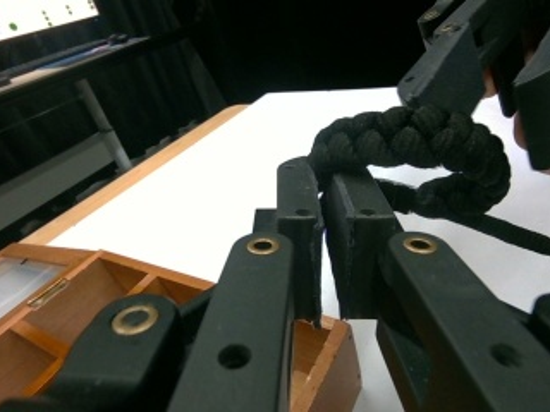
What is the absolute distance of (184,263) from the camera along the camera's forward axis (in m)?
0.321

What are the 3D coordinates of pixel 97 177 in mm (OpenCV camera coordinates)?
(-1047, -167, 2247)

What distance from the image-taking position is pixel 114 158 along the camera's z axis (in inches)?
73.28

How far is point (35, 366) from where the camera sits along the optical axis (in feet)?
0.780

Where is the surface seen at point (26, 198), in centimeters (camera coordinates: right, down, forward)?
(-106.8, -3.3, 164.9)

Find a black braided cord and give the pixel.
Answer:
(418, 150)

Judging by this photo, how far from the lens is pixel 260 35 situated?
4.618 ft

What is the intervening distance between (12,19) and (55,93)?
55.1 cm

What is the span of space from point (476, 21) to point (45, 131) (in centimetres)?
226.6

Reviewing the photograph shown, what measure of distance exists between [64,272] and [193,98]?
2.593m

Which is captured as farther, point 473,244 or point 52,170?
point 52,170

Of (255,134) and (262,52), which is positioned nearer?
(255,134)

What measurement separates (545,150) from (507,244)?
19.2 cm

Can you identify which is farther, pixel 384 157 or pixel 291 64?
pixel 291 64

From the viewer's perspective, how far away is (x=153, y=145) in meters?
2.514

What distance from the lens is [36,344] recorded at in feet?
0.684

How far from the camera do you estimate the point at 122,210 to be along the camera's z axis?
1.438ft

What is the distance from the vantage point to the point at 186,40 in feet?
4.825
